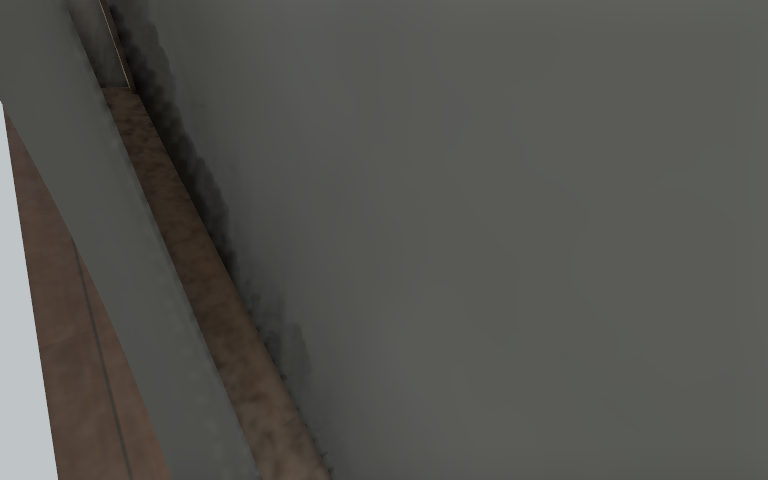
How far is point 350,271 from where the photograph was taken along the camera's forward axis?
0.273 meters

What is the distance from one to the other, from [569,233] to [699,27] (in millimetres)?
64

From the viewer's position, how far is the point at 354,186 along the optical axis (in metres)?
0.222

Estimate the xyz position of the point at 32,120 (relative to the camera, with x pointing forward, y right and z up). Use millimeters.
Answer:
(16, -18, 6)

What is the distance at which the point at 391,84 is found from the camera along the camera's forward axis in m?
0.162

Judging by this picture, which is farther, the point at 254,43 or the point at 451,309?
the point at 254,43

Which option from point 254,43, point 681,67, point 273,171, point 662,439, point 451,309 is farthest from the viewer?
point 273,171

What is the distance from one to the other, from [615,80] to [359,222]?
16.9 centimetres

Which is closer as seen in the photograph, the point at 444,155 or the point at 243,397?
the point at 444,155

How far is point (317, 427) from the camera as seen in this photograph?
0.631 metres

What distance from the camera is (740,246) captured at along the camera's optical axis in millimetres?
82

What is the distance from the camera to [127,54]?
117.9 cm

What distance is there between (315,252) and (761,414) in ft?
0.975

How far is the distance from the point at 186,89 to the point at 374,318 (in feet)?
1.847

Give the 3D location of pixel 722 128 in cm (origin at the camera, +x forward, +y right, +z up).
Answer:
(7.8, 8.4, 2.8)

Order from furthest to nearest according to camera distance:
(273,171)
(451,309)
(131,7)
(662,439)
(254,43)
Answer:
1. (131,7)
2. (273,171)
3. (254,43)
4. (451,309)
5. (662,439)

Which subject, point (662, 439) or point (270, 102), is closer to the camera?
point (662, 439)

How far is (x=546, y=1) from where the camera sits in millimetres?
98

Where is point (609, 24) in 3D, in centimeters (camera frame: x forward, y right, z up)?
(8.8, 6.4, 6.1)

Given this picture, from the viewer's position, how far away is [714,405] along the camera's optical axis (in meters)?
0.098

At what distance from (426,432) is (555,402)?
0.148 m

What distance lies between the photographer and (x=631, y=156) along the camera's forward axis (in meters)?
0.094
